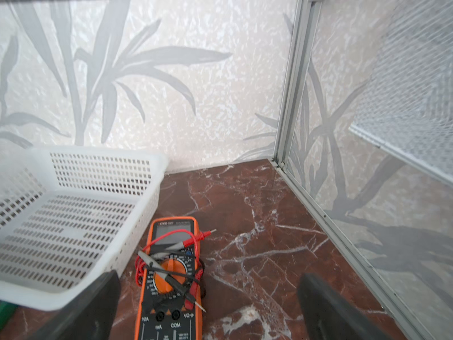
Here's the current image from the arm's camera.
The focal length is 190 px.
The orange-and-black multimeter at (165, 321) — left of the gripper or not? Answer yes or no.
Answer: Yes
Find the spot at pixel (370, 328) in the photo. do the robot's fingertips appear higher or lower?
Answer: Higher
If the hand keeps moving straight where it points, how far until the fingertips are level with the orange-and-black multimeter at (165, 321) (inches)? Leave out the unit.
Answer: 2.6
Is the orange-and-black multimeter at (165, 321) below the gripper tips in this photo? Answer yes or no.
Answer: Yes
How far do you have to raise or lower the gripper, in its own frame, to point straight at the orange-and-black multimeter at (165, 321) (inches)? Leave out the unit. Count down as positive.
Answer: 6.4
